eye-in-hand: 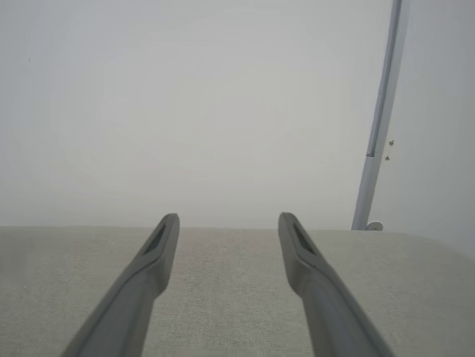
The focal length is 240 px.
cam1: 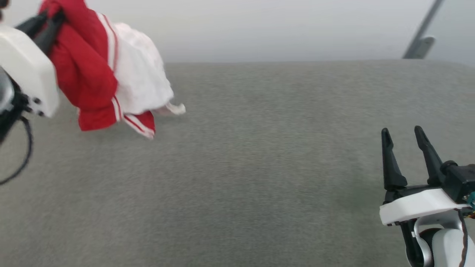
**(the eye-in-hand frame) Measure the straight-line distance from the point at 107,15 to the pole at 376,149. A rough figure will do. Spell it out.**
Twenty-eight inches.

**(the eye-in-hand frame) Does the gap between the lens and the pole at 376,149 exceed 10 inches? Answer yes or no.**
Yes.

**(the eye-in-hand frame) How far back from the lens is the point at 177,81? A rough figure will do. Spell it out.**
Twenty-one inches.

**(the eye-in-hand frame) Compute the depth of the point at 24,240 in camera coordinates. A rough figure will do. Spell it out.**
Seventeen inches.

